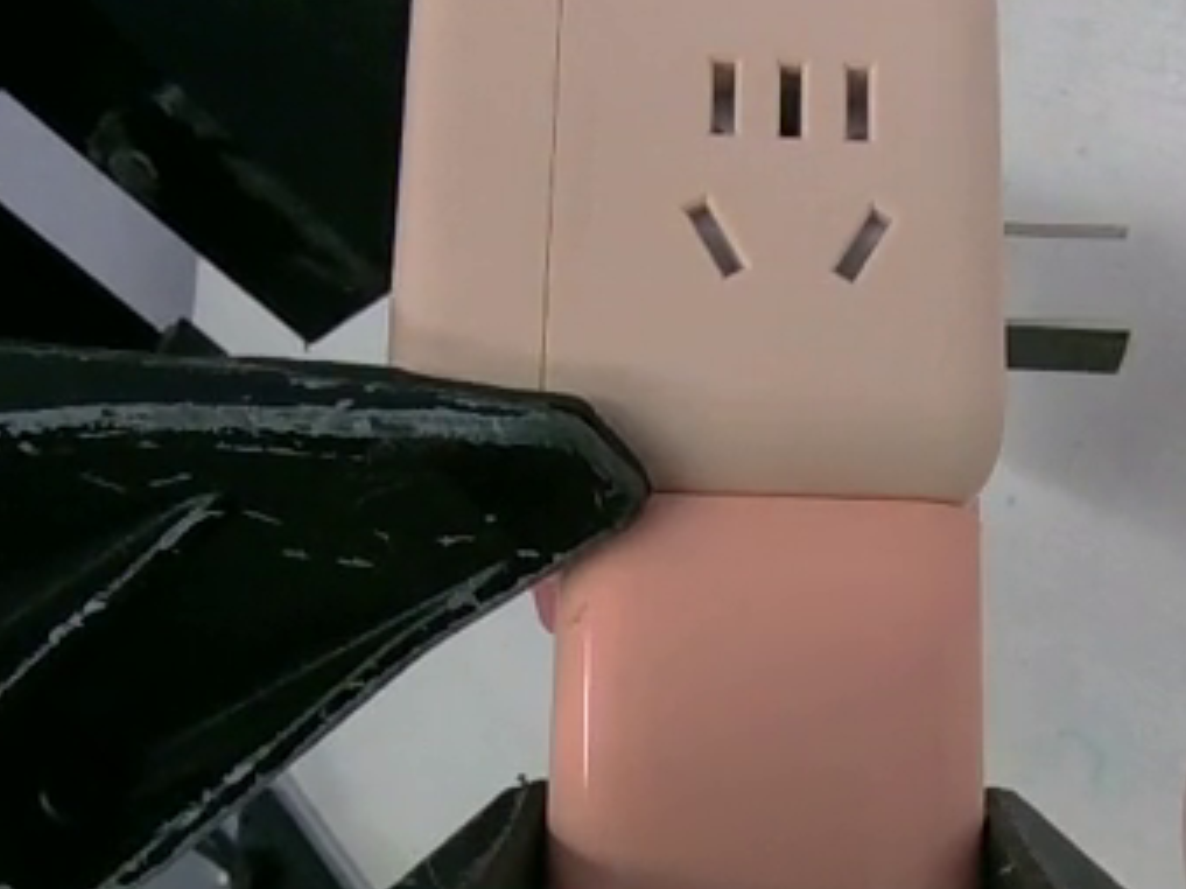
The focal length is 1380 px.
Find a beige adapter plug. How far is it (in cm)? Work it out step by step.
Location: (701, 162)
Edges: (401, 202), (998, 228)
Size in pixels = sqrt((998 - 401)^2 + (228 - 202)^2) = 598 px
True size: about 5.6 cm
Distance = focal length * true size / size in pixels = 1380 * 5.6 / 598 = 12.9 cm
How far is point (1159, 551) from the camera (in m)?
0.266
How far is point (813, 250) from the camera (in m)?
0.127
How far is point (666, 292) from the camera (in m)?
0.125
